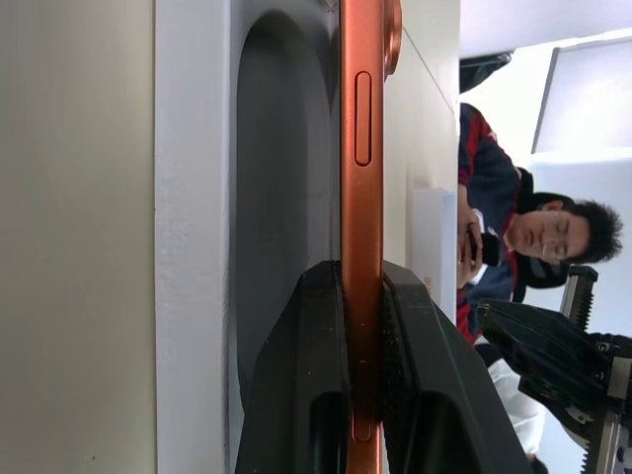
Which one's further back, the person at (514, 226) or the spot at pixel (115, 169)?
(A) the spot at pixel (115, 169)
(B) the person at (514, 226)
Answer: B
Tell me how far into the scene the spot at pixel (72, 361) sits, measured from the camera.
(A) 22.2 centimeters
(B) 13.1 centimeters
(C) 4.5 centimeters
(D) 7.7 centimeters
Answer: D
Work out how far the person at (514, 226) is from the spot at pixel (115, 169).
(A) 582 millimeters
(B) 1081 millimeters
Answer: B
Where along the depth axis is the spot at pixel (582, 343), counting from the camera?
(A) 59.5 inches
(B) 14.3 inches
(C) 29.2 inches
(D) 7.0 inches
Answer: D
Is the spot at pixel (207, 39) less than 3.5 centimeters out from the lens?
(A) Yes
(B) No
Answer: B
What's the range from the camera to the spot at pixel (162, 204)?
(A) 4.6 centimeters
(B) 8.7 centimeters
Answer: B
